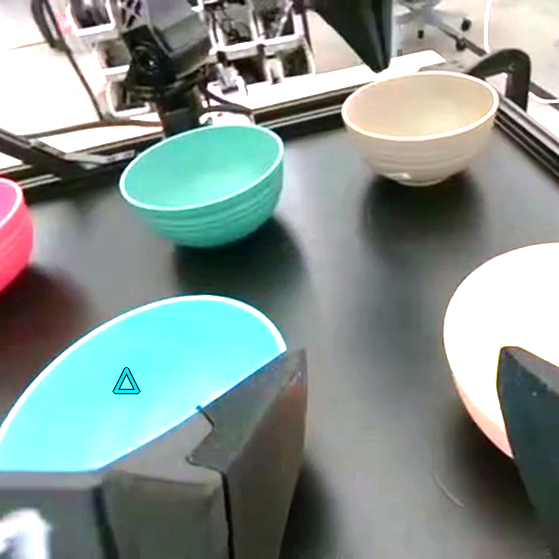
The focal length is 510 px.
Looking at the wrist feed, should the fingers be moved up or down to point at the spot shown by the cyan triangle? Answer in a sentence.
From the wrist cam's viewpoint, getting the tool on the spot shown by the cyan triangle means going down.
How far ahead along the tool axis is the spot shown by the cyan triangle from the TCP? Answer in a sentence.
The approach-axis offset between the TCP and the spot shown by the cyan triangle is 173 mm.
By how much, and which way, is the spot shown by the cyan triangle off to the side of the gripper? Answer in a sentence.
The left/right gap between the gripper fingers and the spot shown by the cyan triangle measures 152 mm to the left.
